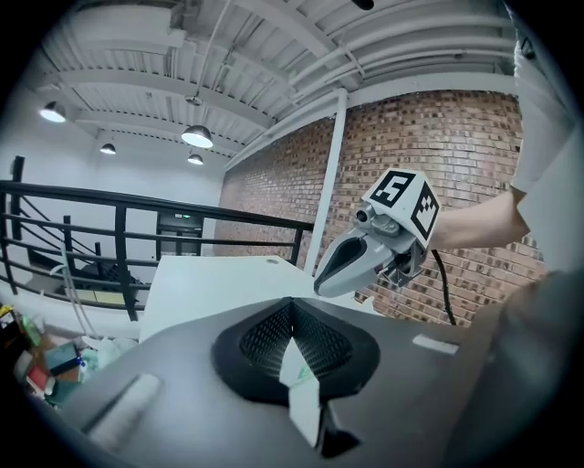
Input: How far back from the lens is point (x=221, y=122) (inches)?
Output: 107.4
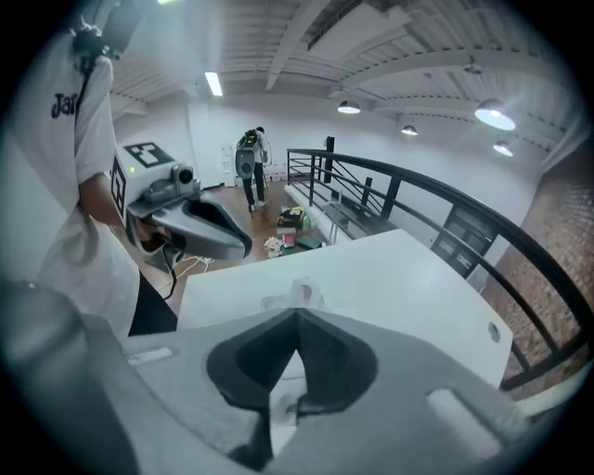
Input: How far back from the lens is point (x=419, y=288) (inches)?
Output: 11.6
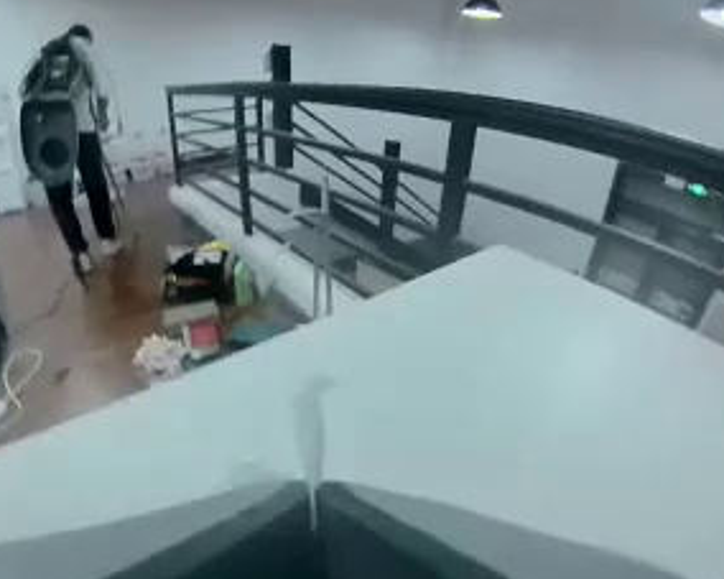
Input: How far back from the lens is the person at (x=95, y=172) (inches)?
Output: 77.0
